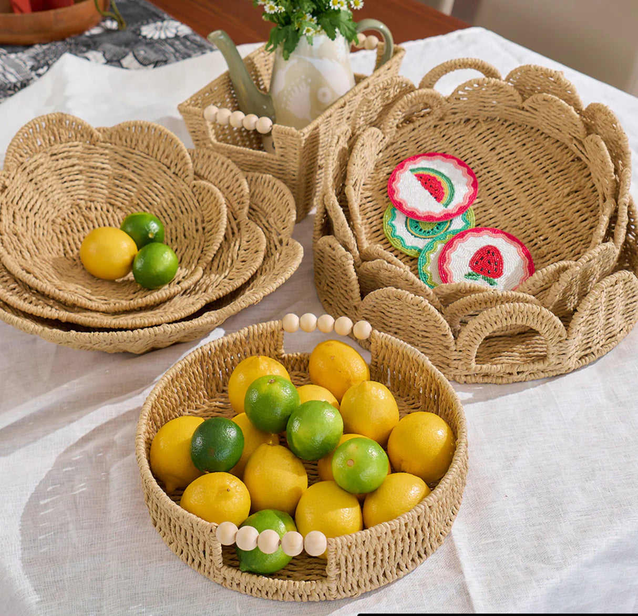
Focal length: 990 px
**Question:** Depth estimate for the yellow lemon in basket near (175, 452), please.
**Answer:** 89.3 centimeters

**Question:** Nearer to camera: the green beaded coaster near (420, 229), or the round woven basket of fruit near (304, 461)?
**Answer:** The round woven basket of fruit

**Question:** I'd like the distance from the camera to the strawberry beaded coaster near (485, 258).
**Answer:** 110.8 centimeters

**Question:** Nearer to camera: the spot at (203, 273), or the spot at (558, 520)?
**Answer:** The spot at (558, 520)

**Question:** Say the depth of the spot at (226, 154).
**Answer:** 120.3 centimeters

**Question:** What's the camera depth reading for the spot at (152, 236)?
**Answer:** 110.6 centimeters

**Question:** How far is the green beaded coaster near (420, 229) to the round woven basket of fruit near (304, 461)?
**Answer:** 34.4 centimeters

